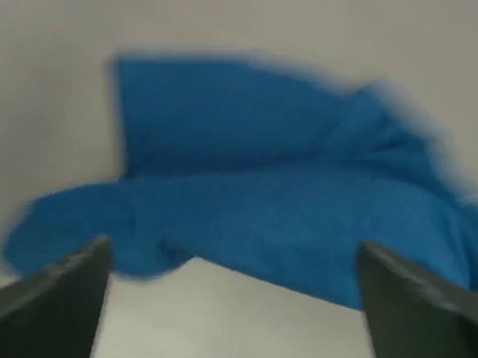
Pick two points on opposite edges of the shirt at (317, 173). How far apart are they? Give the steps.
Real size ≈ 19.7 cm
Edges: (305, 293), (327, 86)
Size in the image = sqrt((327 - 305)^2 + (293 - 86)^2) = 208 px
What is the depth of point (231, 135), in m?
0.390
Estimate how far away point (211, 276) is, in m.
0.379
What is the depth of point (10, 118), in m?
0.335
